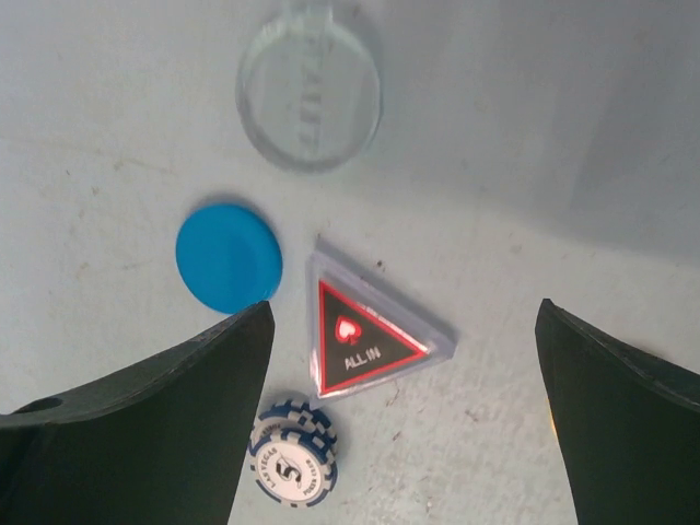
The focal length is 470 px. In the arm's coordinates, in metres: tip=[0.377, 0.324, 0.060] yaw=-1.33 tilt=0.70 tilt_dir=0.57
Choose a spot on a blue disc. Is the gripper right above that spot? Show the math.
Blue disc: at (228, 252)
Going straight down, the gripper lands at: (431, 280)
Error right in the picture ≈ -0.090 m
Error up in the picture ≈ 0.008 m
Picture right, in the arm's axes = (cos(yaw), sin(yaw)) = (cos(-1.33), sin(-1.33)) = (0.238, -0.971)
Picture up, in the arm's axes = (-sin(yaw), cos(yaw)) = (0.971, 0.238)
Move = error right · picture right + error up · picture up = -0.090 · (0.238, -0.971) + 0.008 · (0.971, 0.238) = (-0.014, 0.089) m
New position = tip + move = (0.377, 0.324) + (-0.014, 0.089) = (0.363, 0.413) m
Distance to move = √((-0.014)² + 0.089²) = 0.090 m
Lined up (within 0.02 m)? 0.090 ≥ 0.02, so no
